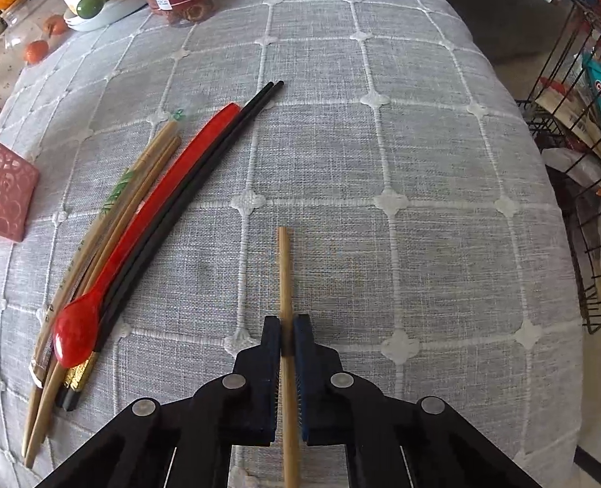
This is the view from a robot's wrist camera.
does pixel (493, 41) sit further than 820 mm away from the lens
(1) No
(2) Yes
1
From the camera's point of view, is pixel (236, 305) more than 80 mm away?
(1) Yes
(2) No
1
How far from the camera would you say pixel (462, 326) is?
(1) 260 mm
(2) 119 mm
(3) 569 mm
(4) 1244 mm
2
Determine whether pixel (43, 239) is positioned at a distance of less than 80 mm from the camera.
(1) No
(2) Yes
1
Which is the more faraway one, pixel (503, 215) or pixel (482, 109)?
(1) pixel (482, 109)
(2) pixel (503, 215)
1
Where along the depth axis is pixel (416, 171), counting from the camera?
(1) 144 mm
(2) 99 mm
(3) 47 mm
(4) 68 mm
1
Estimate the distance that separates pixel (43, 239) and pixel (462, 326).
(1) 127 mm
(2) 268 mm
2
